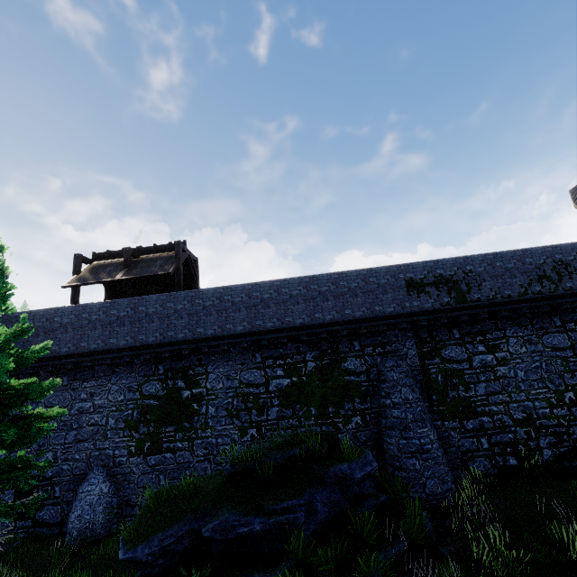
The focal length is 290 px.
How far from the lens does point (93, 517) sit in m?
12.3

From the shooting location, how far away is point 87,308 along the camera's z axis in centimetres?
1517

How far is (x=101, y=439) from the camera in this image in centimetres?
1404

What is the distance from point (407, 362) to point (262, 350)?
7.09m

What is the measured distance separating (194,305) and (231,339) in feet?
8.68

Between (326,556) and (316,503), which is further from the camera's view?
(316,503)

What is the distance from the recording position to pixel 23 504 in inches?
316

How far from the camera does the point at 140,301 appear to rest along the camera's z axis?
15.1 metres

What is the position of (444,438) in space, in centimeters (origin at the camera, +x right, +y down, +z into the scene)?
(722, 693, 1331)

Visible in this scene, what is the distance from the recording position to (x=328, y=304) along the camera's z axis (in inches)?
575

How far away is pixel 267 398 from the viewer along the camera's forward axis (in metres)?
14.1

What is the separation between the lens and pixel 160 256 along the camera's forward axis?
57.9 feet

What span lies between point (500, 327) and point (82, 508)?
20948 mm

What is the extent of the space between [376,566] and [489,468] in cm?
876

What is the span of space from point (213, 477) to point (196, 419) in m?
4.05

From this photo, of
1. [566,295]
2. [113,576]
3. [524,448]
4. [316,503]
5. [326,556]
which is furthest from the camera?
[566,295]

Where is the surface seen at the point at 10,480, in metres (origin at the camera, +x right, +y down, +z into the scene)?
(-6.76, 4.68, 7.01)

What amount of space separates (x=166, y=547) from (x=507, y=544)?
391 inches

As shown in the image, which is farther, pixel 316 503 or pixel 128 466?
pixel 128 466

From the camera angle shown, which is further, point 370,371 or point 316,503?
point 370,371

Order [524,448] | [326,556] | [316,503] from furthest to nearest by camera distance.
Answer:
1. [524,448]
2. [316,503]
3. [326,556]

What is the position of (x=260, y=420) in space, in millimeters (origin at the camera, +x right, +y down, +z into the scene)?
(-1367, 6359, 13891)

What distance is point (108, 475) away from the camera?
1356cm
